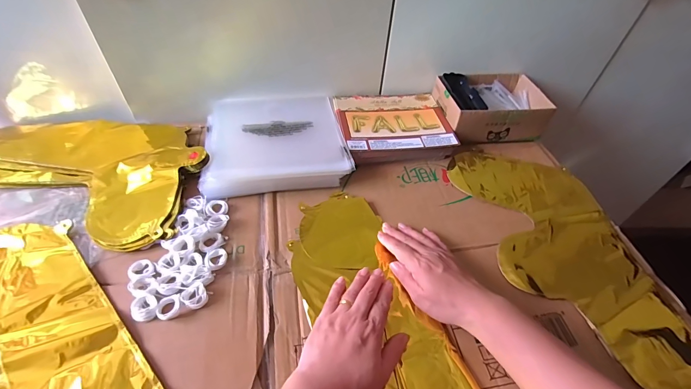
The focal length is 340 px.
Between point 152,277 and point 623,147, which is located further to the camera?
point 623,147

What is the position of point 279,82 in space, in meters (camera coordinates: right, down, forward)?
(-0.144, -0.243, 0.737)

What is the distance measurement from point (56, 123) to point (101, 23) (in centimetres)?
23.2

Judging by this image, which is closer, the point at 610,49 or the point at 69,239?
the point at 69,239

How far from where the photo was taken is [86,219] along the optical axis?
46.4 cm

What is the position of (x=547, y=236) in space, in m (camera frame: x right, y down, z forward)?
(0.289, 0.060, 0.485)

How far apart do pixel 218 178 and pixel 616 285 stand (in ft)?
1.857

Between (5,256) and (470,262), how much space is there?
23.59 inches

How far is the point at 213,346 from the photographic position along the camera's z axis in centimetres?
36.8

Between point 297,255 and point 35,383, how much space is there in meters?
0.288

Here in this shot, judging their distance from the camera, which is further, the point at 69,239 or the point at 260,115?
the point at 260,115

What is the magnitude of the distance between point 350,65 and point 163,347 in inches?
24.13

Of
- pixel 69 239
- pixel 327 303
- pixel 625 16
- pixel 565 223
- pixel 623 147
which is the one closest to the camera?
pixel 327 303

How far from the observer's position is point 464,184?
0.557 metres

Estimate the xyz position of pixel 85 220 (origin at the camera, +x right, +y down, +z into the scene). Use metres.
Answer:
(-0.357, 0.036, 0.466)

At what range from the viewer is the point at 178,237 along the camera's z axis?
0.447m

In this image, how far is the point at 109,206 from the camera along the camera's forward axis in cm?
47.9

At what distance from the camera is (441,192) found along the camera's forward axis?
54.4 cm

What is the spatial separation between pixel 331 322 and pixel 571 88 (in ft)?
2.390

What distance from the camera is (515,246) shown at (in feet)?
1.567

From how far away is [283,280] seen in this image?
1.398 feet

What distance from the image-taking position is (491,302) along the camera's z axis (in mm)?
357

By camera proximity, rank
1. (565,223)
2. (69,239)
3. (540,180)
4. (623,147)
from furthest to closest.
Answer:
1. (623,147)
2. (540,180)
3. (565,223)
4. (69,239)
